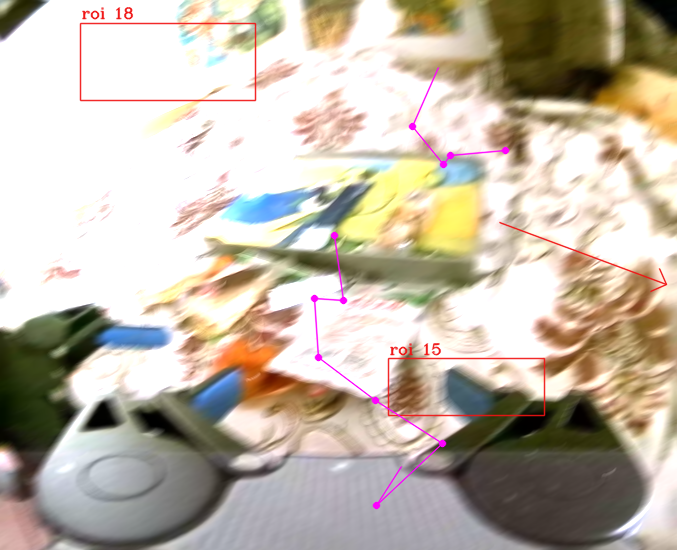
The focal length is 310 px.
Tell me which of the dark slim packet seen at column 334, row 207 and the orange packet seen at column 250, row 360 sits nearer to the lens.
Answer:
orange packet
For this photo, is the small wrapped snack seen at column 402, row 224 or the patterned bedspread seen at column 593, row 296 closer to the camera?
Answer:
patterned bedspread
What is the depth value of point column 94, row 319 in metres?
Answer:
0.179
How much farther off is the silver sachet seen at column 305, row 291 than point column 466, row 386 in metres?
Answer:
0.221
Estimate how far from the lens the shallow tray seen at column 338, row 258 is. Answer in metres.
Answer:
0.335
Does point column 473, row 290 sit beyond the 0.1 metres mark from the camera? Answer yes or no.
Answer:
yes
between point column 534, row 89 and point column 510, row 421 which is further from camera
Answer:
point column 534, row 89
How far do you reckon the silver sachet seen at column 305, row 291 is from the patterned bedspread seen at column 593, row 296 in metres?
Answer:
0.292
